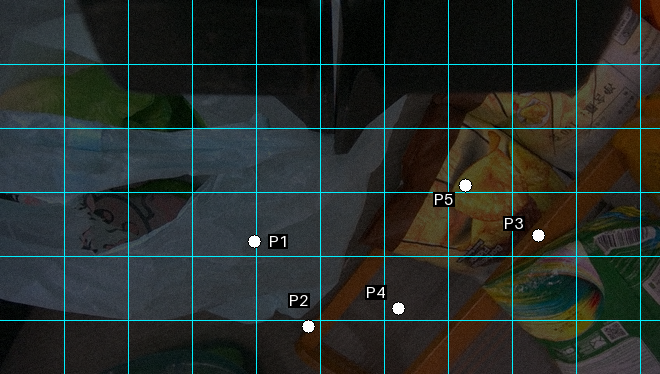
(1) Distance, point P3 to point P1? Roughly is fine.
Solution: roughly 8 in
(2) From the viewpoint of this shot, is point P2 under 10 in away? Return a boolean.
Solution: false
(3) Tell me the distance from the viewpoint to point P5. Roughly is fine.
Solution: roughly 12 in
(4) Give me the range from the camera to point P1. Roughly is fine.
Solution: roughly 6 in
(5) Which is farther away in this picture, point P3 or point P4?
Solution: point P4
